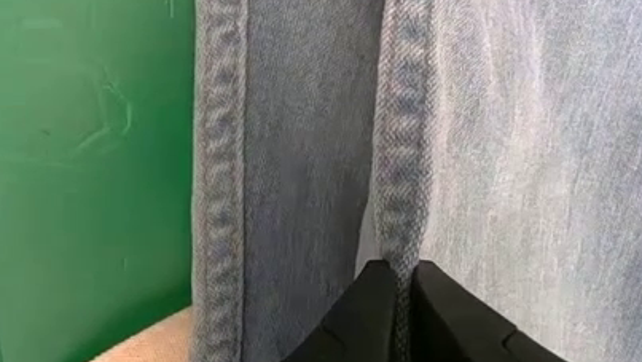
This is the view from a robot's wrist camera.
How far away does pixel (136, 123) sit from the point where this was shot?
~15.4 cm
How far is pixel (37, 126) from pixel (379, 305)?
~11.7 cm
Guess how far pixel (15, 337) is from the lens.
~15.5 cm
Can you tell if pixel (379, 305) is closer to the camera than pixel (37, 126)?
yes
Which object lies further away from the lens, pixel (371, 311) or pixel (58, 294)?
pixel (58, 294)
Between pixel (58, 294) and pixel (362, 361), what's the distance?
~12.7 cm
